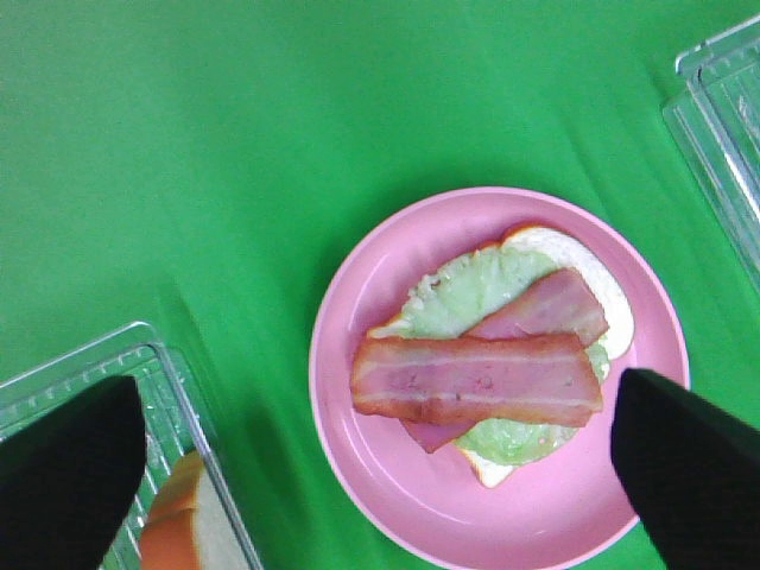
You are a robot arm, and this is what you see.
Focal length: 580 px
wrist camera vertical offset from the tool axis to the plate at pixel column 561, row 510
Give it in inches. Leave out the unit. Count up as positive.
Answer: -7.0
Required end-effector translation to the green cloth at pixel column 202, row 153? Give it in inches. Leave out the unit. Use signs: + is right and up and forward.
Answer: (-4.0, 0.2, 10.0)
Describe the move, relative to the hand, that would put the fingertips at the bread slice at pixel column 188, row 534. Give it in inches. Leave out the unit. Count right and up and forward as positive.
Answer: (-2.7, -4.0, 2.7)
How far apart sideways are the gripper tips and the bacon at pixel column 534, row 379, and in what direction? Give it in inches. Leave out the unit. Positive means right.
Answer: 3.5
